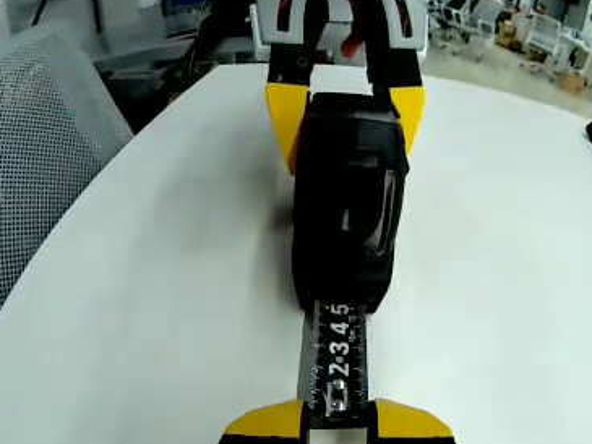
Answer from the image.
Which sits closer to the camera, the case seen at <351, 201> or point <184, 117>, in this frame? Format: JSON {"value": "case seen at <351, 201>"}
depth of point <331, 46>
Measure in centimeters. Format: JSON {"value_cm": 86.8}
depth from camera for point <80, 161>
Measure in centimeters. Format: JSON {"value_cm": 27.5}
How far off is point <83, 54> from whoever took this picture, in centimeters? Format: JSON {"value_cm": 27.1}
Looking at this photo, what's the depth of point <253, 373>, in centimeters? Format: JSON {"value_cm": 14.2}
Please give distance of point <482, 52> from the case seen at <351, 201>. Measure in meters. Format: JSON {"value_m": 4.401}
